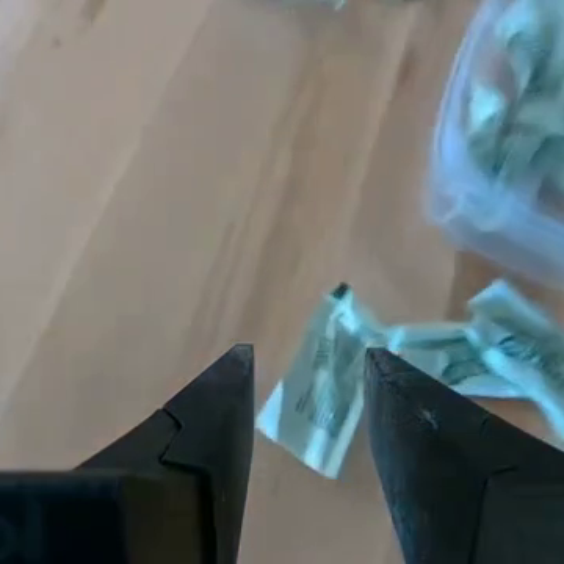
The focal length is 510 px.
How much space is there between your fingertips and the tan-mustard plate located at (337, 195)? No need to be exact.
Tan-mustard plate not found.
